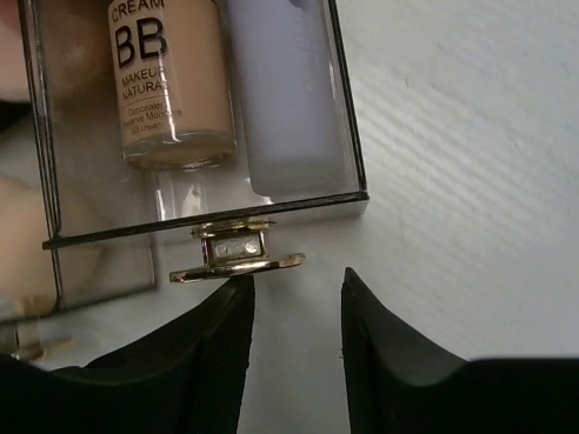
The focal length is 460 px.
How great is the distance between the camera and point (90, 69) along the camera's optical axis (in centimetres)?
14.6

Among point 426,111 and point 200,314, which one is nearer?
point 200,314

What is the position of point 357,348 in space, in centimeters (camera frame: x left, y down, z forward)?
(-1.3, 2.4, 8.4)

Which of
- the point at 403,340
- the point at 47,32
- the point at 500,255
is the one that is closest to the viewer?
the point at 403,340

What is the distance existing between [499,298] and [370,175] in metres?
0.064

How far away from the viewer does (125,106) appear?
0.145 metres

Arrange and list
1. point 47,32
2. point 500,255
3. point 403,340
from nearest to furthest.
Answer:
point 403,340 < point 47,32 < point 500,255

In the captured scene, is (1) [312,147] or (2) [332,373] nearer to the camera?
(1) [312,147]

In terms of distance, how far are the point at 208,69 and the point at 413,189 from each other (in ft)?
0.271

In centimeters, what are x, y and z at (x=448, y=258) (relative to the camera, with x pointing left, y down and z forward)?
(-5.8, 1.5, 16.4)

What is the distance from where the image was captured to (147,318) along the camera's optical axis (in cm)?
17.8

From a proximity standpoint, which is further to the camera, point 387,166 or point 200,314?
point 387,166

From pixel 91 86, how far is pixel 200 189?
0.053 meters

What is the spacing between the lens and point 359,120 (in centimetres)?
17.4

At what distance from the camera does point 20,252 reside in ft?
0.468

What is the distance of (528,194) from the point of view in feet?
0.533

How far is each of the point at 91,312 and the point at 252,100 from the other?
104 millimetres

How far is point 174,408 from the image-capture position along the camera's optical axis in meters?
0.066

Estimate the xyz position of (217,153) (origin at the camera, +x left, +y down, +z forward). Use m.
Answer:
(0.024, -0.021, 0.154)

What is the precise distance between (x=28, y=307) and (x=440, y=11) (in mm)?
176

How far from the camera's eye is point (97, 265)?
0.594 feet

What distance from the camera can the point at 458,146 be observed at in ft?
0.550

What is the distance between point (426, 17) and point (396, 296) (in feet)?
0.349
